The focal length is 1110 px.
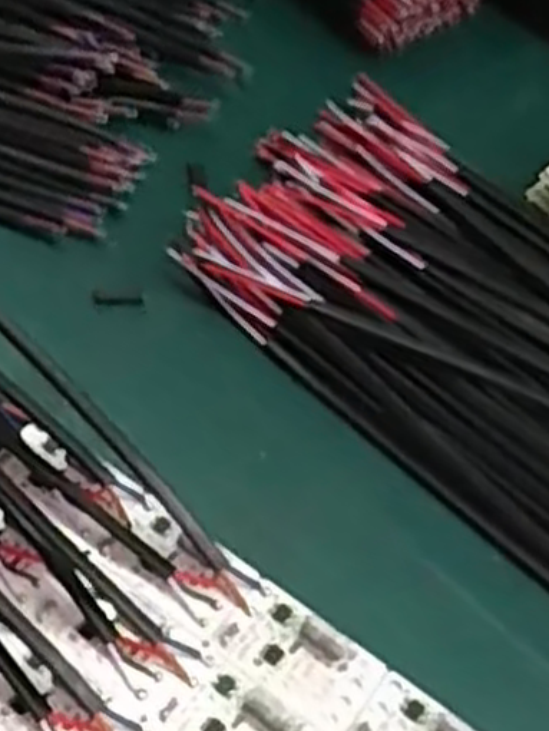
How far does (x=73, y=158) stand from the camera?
37.4 cm

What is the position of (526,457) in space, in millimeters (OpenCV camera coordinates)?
(71, 26, 329)

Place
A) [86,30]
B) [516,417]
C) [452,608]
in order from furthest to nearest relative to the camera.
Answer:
[86,30]
[516,417]
[452,608]

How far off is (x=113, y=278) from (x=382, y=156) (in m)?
0.109

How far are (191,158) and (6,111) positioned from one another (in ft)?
0.218

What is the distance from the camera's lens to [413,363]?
340mm

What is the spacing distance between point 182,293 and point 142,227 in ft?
0.099

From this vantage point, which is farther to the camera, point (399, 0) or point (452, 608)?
point (399, 0)

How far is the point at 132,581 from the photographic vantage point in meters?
0.290

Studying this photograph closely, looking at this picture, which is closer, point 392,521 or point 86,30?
point 392,521

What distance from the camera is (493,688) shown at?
28.9 centimetres

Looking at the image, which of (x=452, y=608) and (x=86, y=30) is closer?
(x=452, y=608)

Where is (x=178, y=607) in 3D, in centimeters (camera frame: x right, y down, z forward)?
(-2.5, 6.3, 28.8)

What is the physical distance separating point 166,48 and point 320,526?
200 mm

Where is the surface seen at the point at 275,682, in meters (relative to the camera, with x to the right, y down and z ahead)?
(0.000, 0.080, 0.281)

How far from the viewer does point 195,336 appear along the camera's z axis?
1.136ft

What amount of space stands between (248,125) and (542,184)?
4.01 inches

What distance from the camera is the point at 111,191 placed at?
0.371m

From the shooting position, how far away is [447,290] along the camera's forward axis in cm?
35.7

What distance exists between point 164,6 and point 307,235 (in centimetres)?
13.1

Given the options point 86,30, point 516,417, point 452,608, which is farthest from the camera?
point 86,30

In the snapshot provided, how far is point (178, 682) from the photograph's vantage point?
27.6cm

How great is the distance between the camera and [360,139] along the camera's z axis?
40.2 centimetres
